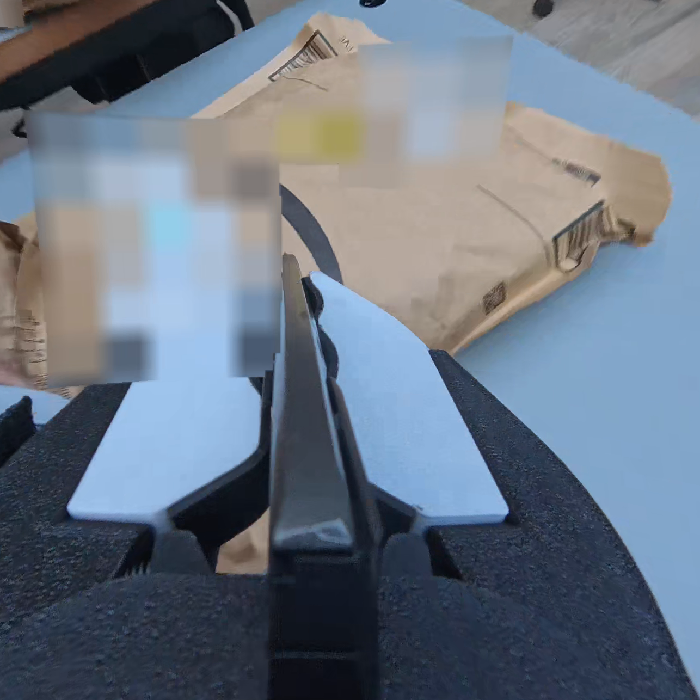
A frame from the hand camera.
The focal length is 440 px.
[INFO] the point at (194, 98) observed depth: 49.0cm
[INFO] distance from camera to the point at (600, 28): 162.2cm
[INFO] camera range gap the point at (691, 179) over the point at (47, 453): 31.3cm
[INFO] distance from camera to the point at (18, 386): 24.1cm
